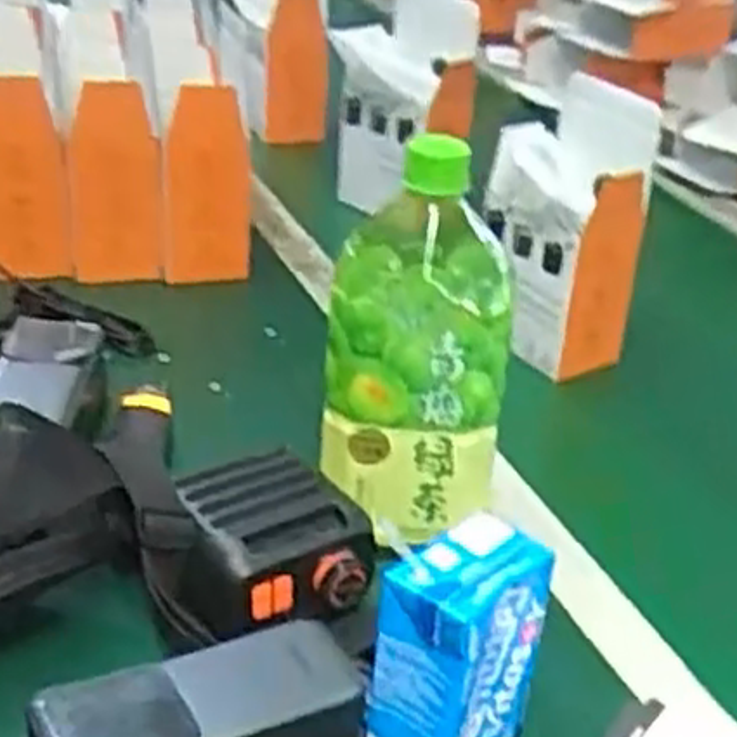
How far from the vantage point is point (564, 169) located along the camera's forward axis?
806 mm

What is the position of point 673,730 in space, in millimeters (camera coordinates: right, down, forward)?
(138, 164, 519)

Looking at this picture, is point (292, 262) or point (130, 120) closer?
point (130, 120)

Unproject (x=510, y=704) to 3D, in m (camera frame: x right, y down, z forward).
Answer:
(0.062, 0.146, 0.502)

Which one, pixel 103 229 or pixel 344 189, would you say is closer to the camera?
pixel 103 229

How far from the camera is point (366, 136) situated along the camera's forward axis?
1040 mm

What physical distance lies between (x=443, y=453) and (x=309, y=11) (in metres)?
0.592

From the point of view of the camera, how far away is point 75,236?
34.69 inches

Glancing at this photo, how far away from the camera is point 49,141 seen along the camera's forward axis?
83.9 centimetres

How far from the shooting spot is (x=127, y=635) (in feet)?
1.918

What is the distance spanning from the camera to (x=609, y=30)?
1.259m

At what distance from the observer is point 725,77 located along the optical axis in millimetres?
1165

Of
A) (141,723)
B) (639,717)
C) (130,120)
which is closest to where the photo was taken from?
(141,723)

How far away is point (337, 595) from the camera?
1.858 ft

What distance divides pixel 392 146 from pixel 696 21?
39.5 centimetres

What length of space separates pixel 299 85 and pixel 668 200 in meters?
0.365

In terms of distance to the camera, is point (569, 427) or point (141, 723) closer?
point (141, 723)

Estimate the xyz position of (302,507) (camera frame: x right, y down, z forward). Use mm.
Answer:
(-33, 69, 589)

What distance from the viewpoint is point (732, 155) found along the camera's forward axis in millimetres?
1112

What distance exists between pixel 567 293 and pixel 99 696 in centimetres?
46.1

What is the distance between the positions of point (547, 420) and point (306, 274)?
0.801 feet

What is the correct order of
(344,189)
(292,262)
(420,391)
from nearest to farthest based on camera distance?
(420,391) → (292,262) → (344,189)

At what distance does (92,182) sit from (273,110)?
0.344 meters
